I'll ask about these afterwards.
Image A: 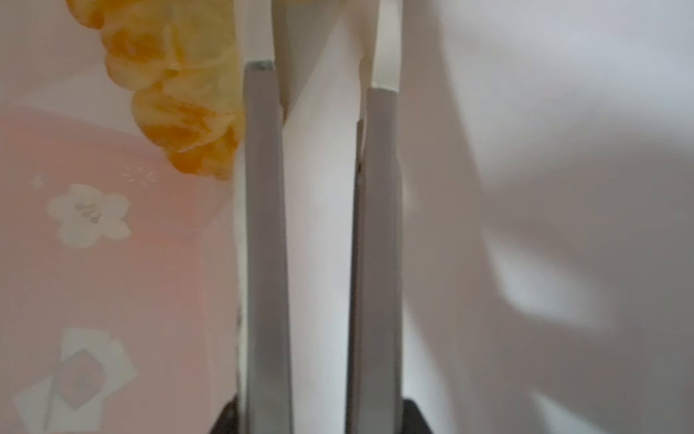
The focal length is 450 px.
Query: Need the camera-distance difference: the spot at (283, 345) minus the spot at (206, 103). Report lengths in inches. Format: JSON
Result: {"result_in": -4.9}
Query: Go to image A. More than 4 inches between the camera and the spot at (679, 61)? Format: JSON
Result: {"result": false}
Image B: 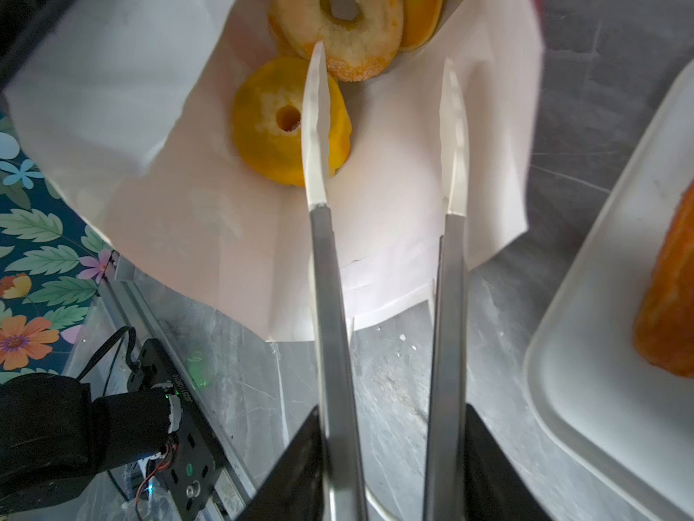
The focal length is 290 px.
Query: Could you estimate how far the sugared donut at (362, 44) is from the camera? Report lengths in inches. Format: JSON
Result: {"result_in": 6.6}
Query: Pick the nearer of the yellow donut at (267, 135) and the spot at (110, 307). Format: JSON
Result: {"result": "yellow donut at (267, 135)"}
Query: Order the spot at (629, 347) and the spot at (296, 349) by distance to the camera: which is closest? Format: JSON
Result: {"result": "spot at (629, 347)"}
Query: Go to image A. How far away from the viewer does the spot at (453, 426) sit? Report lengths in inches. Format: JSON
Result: {"result_in": 5.6}
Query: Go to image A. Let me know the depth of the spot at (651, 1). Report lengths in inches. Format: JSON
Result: {"result_in": 3.0}
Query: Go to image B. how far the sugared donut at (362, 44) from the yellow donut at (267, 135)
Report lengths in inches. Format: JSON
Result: {"result_in": 3.0}
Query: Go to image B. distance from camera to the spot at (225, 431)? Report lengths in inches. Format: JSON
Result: {"result_in": 12.7}
